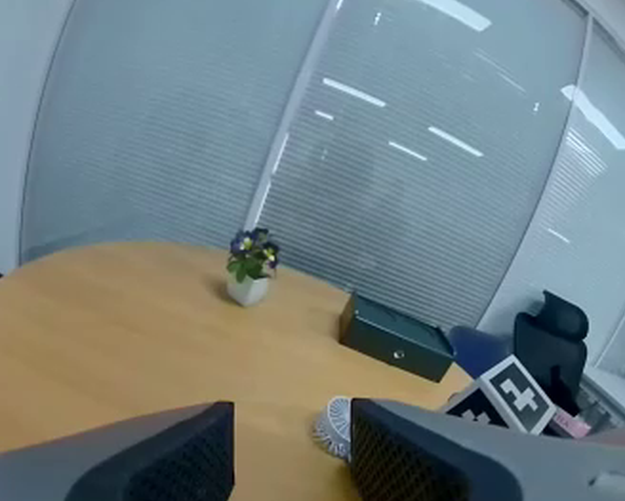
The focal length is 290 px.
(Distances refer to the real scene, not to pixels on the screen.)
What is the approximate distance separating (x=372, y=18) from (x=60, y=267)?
1263mm

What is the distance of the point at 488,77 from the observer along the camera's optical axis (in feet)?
3.215

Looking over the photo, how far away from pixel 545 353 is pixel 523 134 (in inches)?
37.64

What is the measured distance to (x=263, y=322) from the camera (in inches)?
21.82

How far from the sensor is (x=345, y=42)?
0.944 m

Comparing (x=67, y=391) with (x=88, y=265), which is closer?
(x=67, y=391)

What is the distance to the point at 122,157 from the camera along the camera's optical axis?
1024 millimetres

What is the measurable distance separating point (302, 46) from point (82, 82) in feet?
3.157

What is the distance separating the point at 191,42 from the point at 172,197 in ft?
2.050

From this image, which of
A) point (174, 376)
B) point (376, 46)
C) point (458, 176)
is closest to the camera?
point (174, 376)

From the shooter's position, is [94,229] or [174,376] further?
[94,229]

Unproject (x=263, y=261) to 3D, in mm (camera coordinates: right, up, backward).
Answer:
(-95, -22, -556)

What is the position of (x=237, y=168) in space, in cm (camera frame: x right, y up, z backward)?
(-28.4, 31.3, -104.7)

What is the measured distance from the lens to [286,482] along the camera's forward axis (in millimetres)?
255

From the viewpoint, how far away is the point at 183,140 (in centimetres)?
101.7

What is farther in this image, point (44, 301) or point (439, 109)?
point (439, 109)

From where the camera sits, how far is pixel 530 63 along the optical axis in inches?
37.90

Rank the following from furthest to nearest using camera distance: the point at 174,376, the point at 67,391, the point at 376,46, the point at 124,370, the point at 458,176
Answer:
the point at 458,176 > the point at 376,46 > the point at 174,376 > the point at 124,370 > the point at 67,391

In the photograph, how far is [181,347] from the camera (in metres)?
0.390

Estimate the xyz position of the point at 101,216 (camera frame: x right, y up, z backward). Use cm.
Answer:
(-91.7, 15.2, -107.7)

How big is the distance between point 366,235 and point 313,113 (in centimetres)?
50.6

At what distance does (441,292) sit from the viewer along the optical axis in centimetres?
118.2

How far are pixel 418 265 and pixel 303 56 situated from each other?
0.935 m
